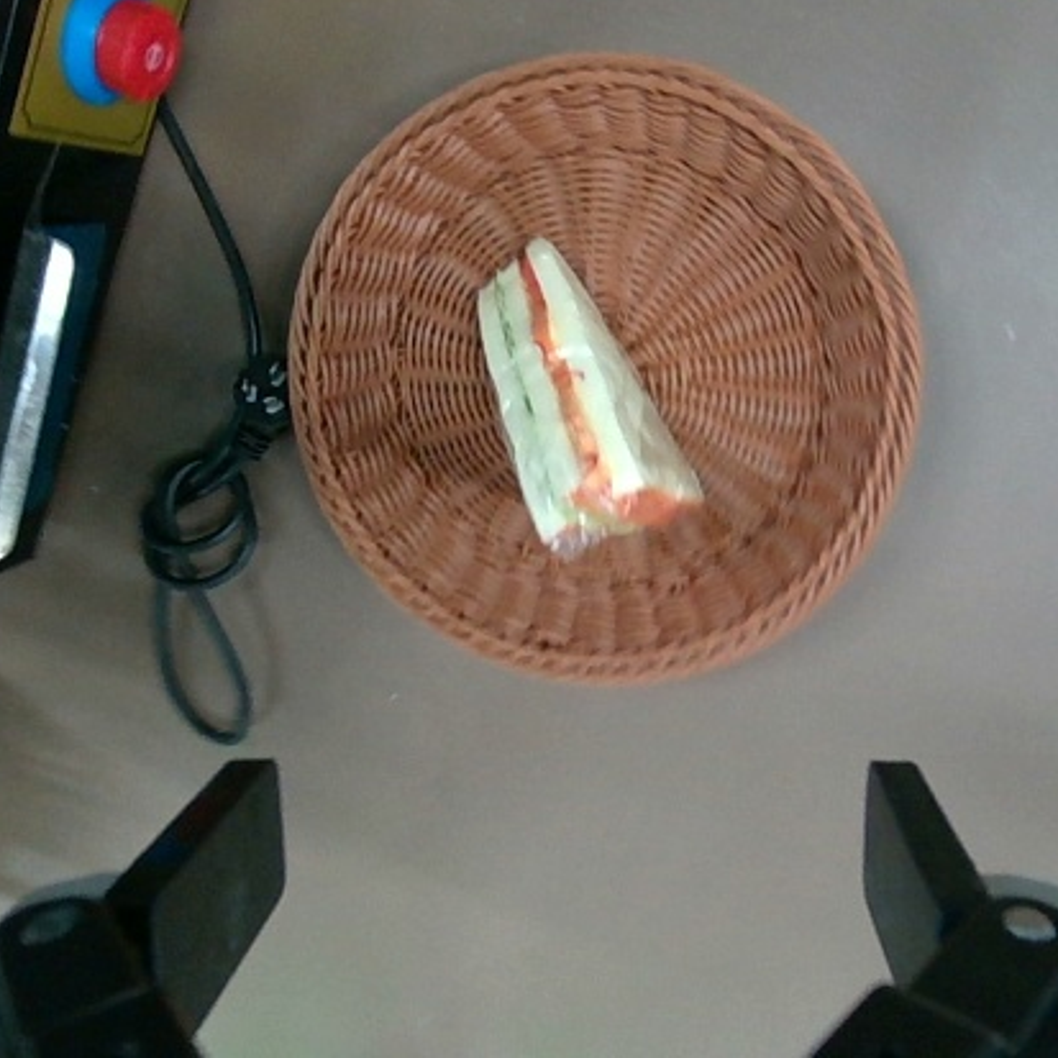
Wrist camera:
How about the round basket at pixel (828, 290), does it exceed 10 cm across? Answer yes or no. yes
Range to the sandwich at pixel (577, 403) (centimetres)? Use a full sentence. From where the picture was taken, the sandwich at pixel (577, 403) is about 41.4 cm away.
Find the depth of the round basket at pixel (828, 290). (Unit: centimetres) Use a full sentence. The camera is separated from the round basket at pixel (828, 290) by 47.5 cm.
